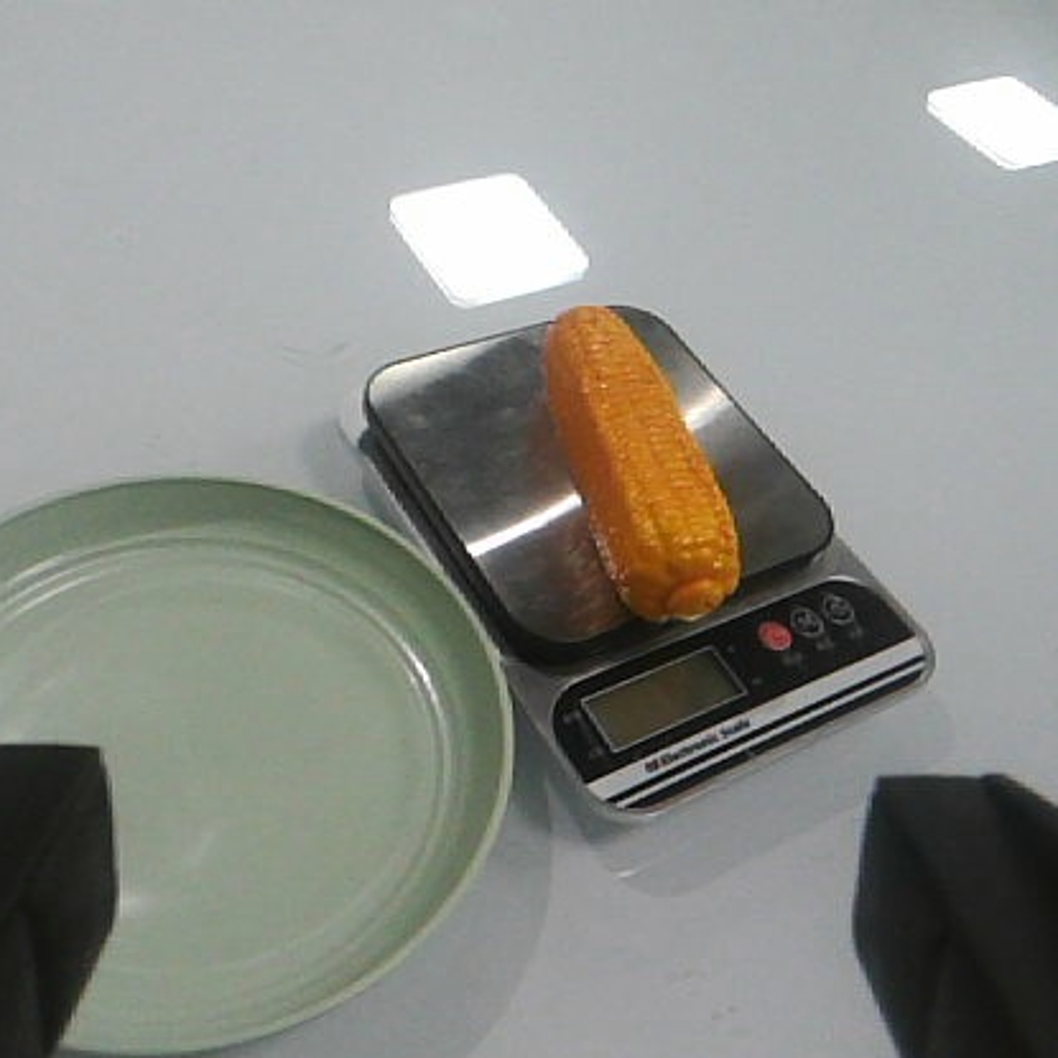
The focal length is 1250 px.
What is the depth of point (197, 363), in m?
0.51
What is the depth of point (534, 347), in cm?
48.9
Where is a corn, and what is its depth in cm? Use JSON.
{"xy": [646, 483], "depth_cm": 39.5}
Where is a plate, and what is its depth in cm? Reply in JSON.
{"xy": [289, 694], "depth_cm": 40.6}
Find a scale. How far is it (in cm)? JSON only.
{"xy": [651, 712], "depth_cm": 40.3}
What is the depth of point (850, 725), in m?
0.42
